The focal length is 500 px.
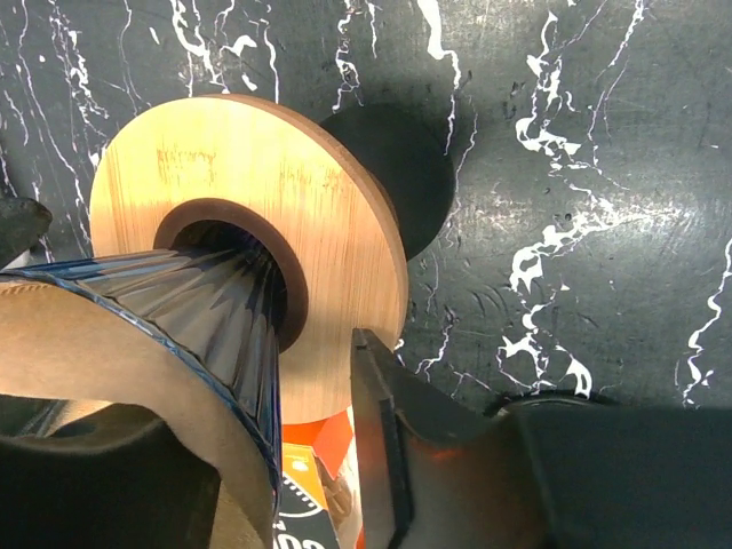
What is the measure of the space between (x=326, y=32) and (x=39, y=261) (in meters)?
0.333

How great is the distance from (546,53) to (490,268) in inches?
4.41

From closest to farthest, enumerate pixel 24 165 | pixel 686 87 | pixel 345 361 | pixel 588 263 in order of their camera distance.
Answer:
1. pixel 345 361
2. pixel 686 87
3. pixel 588 263
4. pixel 24 165

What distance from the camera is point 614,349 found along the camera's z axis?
0.285 meters

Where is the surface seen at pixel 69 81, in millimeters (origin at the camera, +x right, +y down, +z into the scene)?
(-207, -134, 327)

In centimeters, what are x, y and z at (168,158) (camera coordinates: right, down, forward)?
(-6.3, -3.7, 15.2)

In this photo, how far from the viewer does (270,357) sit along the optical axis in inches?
5.22

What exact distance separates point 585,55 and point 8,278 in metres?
0.240

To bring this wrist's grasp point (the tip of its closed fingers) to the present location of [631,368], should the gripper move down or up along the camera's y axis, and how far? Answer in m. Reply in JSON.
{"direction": "down", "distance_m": 0.033}

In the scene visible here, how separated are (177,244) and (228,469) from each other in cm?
9.6

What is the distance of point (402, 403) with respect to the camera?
8.6cm

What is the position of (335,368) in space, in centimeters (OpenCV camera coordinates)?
(-1.0, 3.2, 16.6)

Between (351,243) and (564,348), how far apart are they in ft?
0.647

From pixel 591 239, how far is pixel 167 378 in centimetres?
23.3

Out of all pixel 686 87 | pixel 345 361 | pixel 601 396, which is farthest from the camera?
pixel 601 396

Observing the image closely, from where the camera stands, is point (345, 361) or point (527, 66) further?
point (527, 66)

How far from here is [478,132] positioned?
259 millimetres

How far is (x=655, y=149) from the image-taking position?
9.37 inches

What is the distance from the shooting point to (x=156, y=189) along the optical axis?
0.520ft

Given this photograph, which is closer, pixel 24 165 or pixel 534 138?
pixel 534 138

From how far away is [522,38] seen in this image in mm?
236

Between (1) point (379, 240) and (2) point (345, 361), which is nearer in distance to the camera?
(1) point (379, 240)

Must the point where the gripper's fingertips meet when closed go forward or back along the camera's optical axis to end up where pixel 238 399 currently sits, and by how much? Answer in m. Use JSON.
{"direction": "back", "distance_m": 0.047}

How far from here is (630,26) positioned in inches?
8.73

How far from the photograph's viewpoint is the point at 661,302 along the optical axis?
0.266 metres

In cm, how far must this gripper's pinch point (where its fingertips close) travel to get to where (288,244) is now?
2.9

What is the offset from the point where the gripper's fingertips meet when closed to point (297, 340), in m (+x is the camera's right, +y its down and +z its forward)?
(-0.002, 0.003, 0.018)
